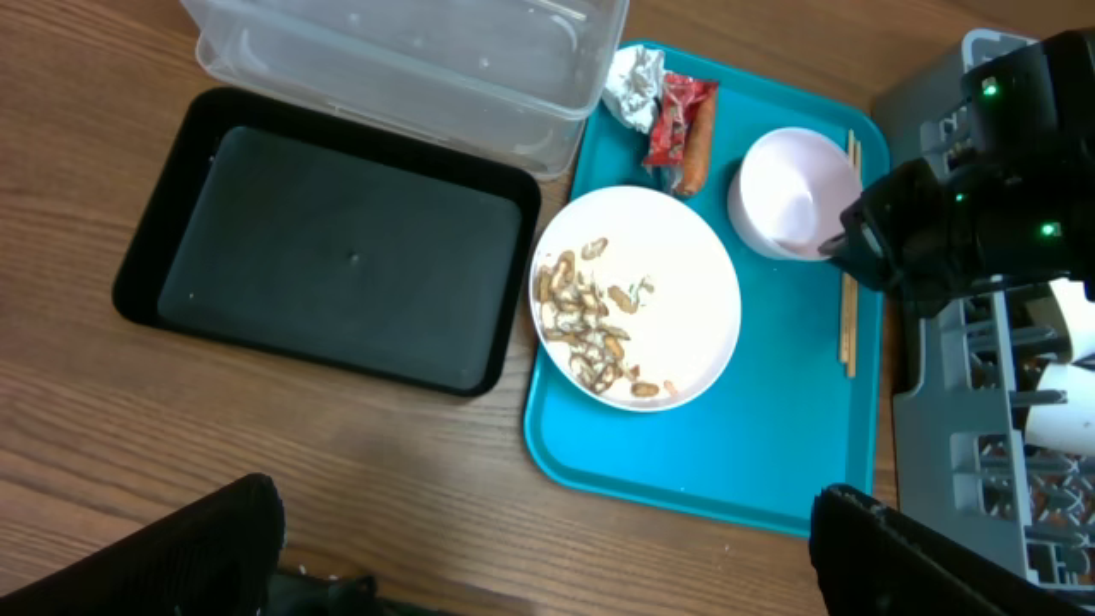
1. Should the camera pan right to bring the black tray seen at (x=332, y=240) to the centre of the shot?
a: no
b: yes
a
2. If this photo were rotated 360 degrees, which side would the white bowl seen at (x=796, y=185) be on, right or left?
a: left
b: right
b
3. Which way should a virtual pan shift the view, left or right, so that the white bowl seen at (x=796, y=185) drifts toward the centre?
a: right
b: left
a
